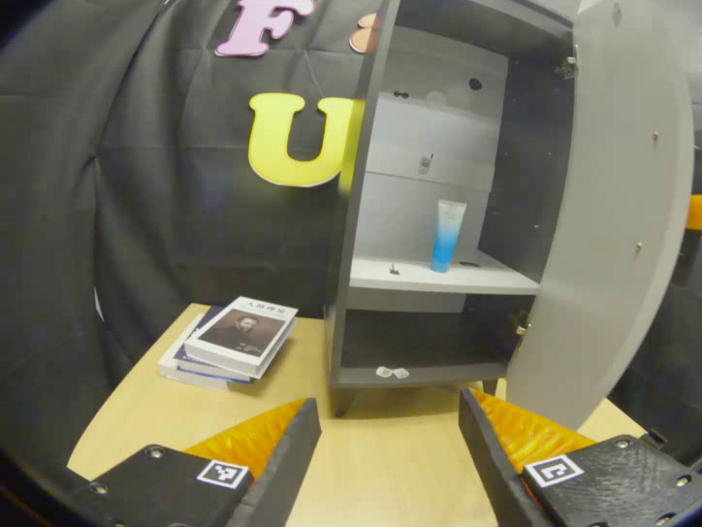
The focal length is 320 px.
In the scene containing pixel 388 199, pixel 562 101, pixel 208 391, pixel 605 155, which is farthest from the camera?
pixel 388 199

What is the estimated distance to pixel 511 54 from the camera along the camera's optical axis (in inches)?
23.16

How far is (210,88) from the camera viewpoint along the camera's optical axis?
82.0cm

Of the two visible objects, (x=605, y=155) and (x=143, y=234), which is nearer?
(x=605, y=155)

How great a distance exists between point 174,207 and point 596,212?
3.747 feet

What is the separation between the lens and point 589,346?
388 mm

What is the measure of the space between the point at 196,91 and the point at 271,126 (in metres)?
0.34

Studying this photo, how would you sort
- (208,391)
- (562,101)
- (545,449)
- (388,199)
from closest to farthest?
(545,449)
(562,101)
(208,391)
(388,199)

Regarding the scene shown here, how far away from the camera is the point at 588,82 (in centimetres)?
36.8

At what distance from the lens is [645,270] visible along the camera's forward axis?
0.963 feet

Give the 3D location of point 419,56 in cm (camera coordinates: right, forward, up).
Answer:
(16.8, 64.8, 63.4)

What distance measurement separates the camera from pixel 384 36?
359 millimetres

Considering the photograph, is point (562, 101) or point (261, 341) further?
point (261, 341)

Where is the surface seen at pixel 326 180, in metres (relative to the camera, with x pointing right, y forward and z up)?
(-0.081, 0.934, 0.294)

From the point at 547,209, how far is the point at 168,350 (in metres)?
0.97

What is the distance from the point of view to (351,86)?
34.58 inches

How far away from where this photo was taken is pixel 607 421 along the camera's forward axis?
20.11 inches

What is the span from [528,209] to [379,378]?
52.5 centimetres

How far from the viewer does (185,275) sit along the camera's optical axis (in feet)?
3.23

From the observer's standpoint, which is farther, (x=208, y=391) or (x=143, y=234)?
(x=143, y=234)

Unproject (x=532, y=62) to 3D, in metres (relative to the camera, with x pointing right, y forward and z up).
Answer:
(0.456, 0.536, 0.593)

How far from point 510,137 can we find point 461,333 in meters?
0.60

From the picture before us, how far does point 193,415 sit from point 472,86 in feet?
3.79
